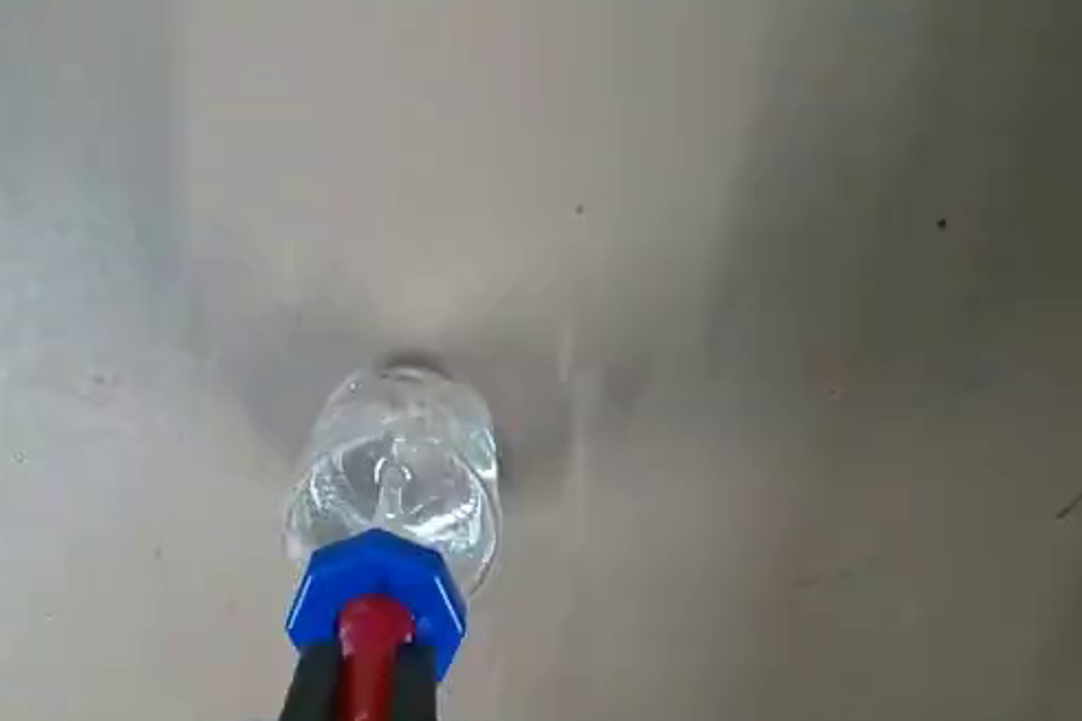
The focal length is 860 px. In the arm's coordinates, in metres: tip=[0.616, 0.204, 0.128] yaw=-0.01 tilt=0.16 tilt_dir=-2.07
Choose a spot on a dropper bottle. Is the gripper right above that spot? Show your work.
Dropper bottle: pixel (388, 494)
Where the gripper would land: (421, 460)
Error right in the picture ≈ -0.002 m
Error up in the picture ≈ 0.018 m (measured parallel to the ground, though from here the point appears below the landing spot)
Picture right, in the arm's axes = (cos(yaw), sin(yaw)) = (cos(-0.01), sin(-0.01)) = (1.000, -0.010)
Picture up, in the arm's axes = (-sin(yaw), cos(yaw)) = (0.010, 1.000)
Move = error right · picture right + error up · picture up = -0.002 · (1.000, -0.010) + 0.018 · (0.010, 1.000) = (-0.002, 0.018) m
New position = tip + move = (0.616, 0.204) + (-0.002, 0.018) = (0.614, 0.222) m
Distance to move = √((-0.002)² + 0.018²) = 0.018 m
Lined up (within 0.02 m)? 0.018 < 0.02, so yes
